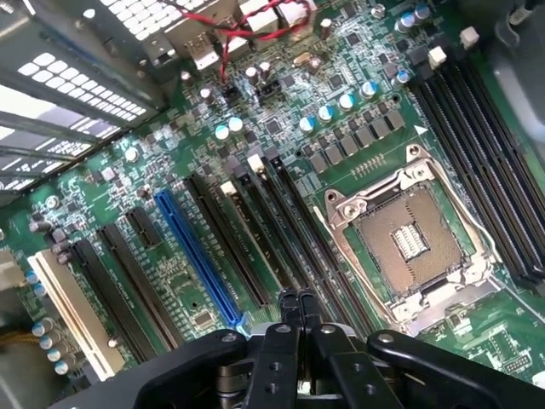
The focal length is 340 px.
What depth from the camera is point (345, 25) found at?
0.654 ft

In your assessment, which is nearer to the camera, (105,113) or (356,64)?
(105,113)

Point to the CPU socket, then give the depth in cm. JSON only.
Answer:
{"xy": [409, 235], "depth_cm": 20.4}

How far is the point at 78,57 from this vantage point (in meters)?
0.120

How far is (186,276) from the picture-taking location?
8.27 inches

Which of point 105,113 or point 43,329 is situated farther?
point 43,329

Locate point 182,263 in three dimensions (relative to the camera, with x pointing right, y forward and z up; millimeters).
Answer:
(-56, 210, -35)

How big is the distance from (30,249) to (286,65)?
0.647 feet

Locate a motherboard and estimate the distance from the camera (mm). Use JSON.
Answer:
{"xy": [281, 144], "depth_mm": 204}

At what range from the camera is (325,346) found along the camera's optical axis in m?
0.101

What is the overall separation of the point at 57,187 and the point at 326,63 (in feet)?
0.601

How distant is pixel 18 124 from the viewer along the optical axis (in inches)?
5.49

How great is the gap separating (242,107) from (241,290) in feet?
0.368

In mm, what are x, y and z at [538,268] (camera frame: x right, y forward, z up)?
(160, 199, -36)

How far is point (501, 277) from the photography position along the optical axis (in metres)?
0.204

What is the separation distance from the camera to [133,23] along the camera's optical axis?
149 mm

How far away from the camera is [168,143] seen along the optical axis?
0.675 feet

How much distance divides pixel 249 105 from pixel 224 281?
0.359 ft
